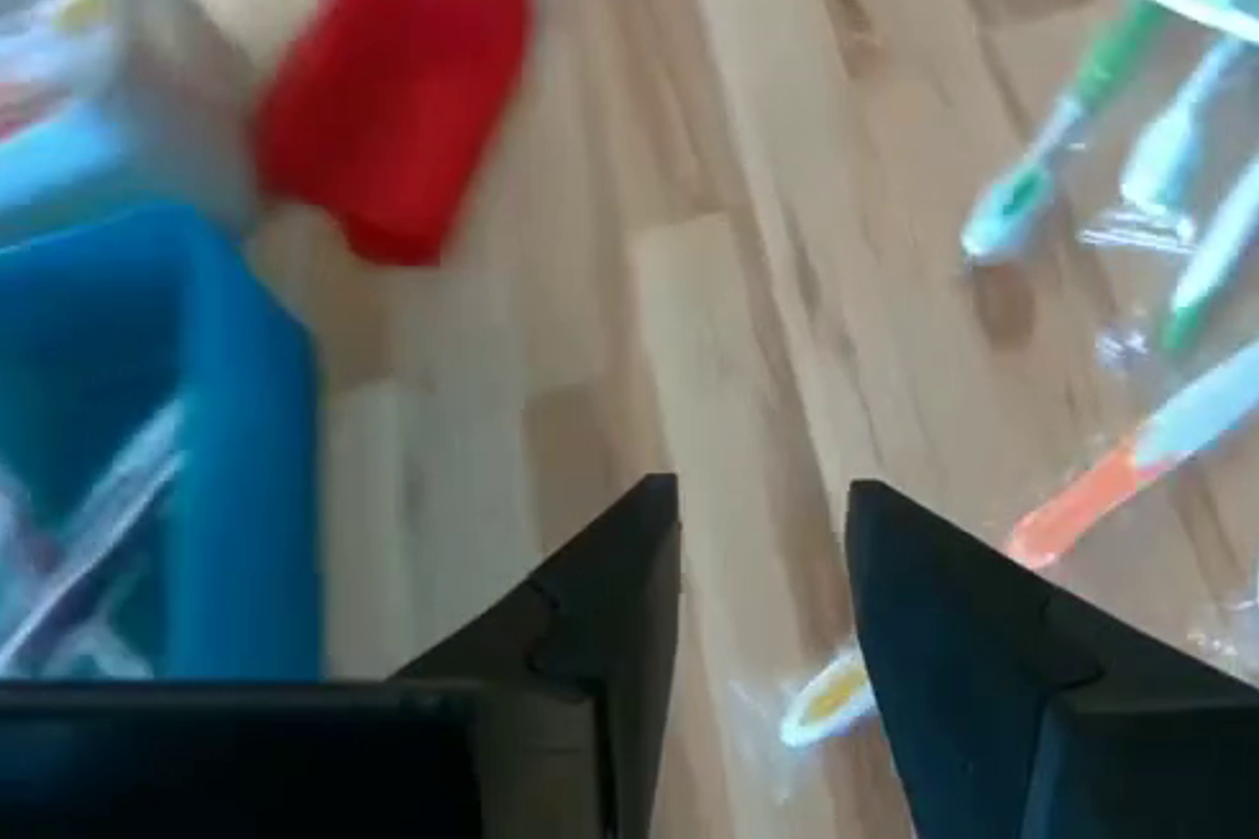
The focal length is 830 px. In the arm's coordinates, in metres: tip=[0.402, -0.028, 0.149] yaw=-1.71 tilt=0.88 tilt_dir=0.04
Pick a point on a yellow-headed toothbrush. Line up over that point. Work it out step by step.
Yellow-headed toothbrush: at (827, 691)
Where the gripper would land: (838, 690)
Gap right in the picture ≈ -0.002 m
Gap up in the picture ≈ 0.001 m
Picture right, in the arm's axes = (cos(yaw), sin(yaw)) = (cos(-1.71), sin(-1.71)) = (-0.139, -0.990)
Picture up, in the arm's axes = (-sin(yaw), cos(yaw)) = (0.990, -0.139)
Move = gap right × picture right + gap up × picture up = -0.002 × (-0.139, -0.990) + 0.001 × (0.990, -0.139) = (0.001, 0.002) m
Target = tip + move = (0.402, -0.028) + (0.001, 0.002) = (0.403, -0.026) m
Length of the move = √(0.001² + 0.002²) = 0.002 m
Lined up before moving (within 0.02 m)? 0.002 < 0.02, so yes
